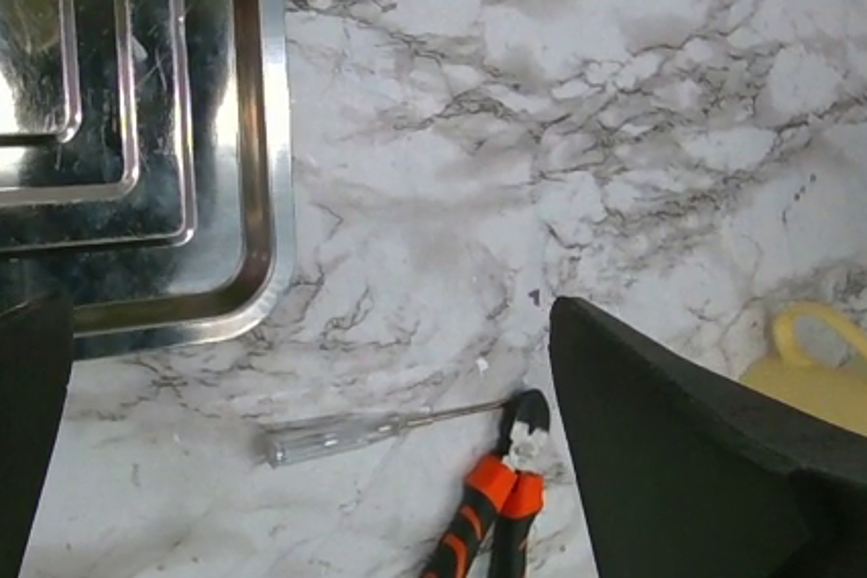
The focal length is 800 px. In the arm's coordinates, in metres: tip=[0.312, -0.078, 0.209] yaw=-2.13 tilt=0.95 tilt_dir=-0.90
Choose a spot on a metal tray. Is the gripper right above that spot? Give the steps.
Metal tray: pixel (257, 123)
Spot straight below the gripper: (127, 258)
Offset right in the image ≈ 0.054 m
Offset up in the image ≈ 0.057 m
Image right, in the arm's axes = (cos(yaw), sin(yaw)) = (cos(-2.13), sin(-2.13)) = (-0.531, -0.848)
Image up, in the arm's axes = (-sin(yaw), cos(yaw)) = (0.848, -0.531)
Move = offset right × image right + offset up × image up = 0.054 × (-0.531, -0.848) + 0.057 × (0.848, -0.531) = (0.020, -0.076) m
Goal = tip + move = (0.312, -0.078) + (0.020, -0.076) = (0.332, -0.154) m
Length of the move = √(0.020² + (-0.076)²) = 0.079 m
Lined up (within 0.02 m)? 0.079 ≥ 0.02, so no
